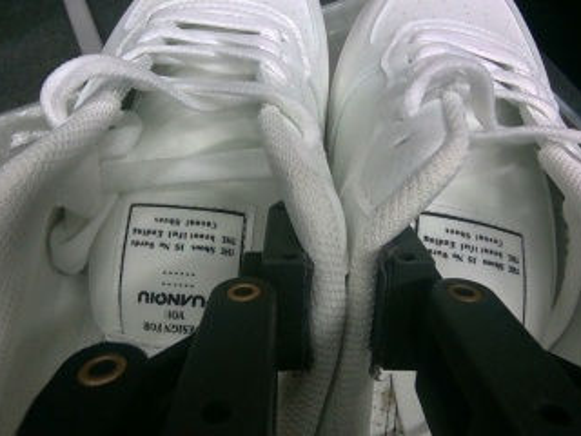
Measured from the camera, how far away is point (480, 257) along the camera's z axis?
0.462 feet

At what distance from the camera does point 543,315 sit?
0.140 meters

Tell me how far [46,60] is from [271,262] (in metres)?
1.346

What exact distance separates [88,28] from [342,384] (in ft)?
4.856

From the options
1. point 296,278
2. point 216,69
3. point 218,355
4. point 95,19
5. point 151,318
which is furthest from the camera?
point 95,19

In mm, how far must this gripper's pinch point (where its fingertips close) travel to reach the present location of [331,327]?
33

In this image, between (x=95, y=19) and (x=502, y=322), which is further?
(x=95, y=19)

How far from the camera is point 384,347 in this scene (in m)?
0.083

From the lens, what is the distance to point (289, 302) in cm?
8.1

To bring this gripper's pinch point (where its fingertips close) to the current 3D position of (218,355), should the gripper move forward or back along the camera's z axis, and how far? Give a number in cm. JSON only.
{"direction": "back", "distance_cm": 5.5}

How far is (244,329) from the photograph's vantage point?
6.4cm

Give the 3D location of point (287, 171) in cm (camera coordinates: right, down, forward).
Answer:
(-0.1, -1.1, 9.1)

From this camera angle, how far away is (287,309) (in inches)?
3.21

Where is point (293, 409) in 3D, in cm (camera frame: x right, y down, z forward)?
(0.1, 4.3, 8.7)

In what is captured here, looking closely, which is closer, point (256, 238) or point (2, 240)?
point (2, 240)

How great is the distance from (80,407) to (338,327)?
52mm

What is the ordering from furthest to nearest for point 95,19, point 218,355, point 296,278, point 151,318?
point 95,19 > point 151,318 > point 296,278 > point 218,355

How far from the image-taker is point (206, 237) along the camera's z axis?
0.432 feet

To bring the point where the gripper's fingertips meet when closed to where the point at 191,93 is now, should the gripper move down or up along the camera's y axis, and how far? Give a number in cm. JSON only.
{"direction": "up", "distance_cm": 4.6}

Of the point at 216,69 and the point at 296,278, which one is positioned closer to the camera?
the point at 296,278

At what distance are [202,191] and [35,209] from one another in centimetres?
5.5

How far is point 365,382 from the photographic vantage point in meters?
0.088

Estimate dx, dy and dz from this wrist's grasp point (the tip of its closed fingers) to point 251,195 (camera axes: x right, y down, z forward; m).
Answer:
(-0.024, -0.016, 0.025)

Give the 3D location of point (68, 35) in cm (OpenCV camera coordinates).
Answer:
(-67.4, -55.3, 119.2)

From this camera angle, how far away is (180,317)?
4.91 inches

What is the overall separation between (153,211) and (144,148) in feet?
0.080

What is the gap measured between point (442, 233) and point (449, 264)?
0.037ft
